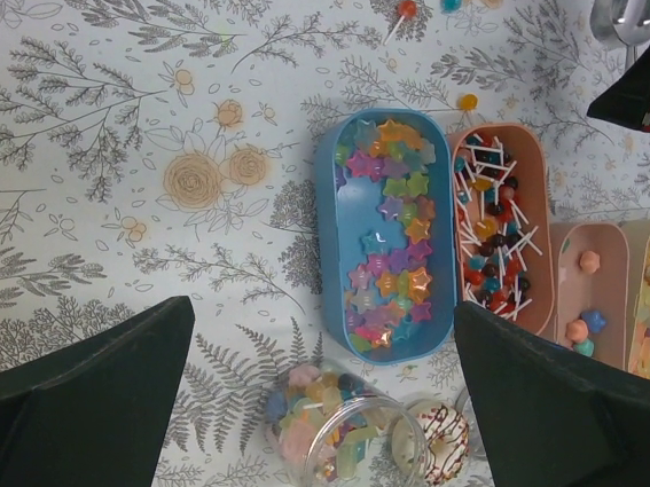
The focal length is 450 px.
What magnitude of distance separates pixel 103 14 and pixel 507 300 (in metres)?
0.391

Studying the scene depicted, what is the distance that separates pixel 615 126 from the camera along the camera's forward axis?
487 millimetres

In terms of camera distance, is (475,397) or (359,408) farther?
(359,408)

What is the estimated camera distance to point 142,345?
0.362 feet

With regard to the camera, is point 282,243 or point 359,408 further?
point 282,243

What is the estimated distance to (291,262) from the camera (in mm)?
348

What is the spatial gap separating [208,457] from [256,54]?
0.300 m

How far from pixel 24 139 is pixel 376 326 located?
27.7 centimetres

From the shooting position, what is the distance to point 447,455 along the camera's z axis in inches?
14.92

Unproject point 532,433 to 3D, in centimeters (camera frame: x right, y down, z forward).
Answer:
(4.4, 4.0, 9.3)

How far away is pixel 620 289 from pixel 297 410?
354 mm

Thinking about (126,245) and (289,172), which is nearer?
(126,245)

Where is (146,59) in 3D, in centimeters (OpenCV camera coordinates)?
(-12.0, -12.4, 30.3)

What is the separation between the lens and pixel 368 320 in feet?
1.193

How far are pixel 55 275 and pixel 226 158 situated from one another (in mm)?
137

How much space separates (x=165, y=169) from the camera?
310mm

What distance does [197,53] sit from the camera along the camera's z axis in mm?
316

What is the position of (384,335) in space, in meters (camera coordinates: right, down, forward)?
(0.049, 0.075, 0.366)

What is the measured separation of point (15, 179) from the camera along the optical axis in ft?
0.907

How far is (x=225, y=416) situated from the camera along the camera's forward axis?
33.2cm

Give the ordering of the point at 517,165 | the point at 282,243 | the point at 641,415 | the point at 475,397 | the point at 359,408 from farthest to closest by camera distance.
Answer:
1. the point at 517,165
2. the point at 282,243
3. the point at 359,408
4. the point at 475,397
5. the point at 641,415

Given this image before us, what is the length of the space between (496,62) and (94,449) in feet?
1.455

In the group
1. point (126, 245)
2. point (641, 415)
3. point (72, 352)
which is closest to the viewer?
point (641, 415)
